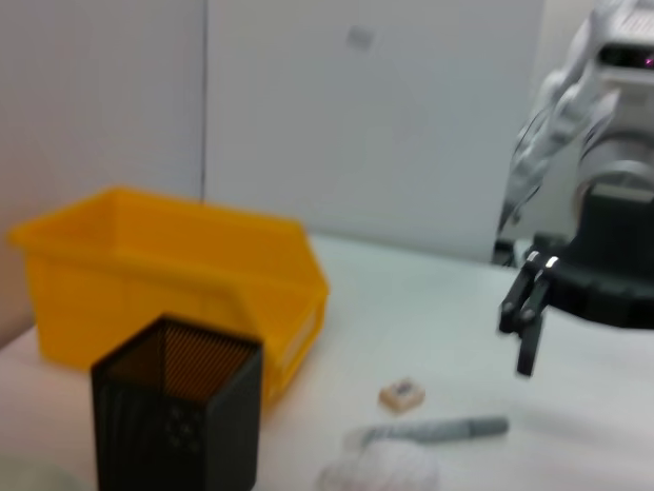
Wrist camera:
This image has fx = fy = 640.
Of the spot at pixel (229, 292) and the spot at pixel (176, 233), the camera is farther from the spot at pixel (176, 233).
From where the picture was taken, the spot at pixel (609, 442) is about 504 mm away.
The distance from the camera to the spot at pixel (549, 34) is 2283 mm.
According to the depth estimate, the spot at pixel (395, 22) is 760 mm from the camera.
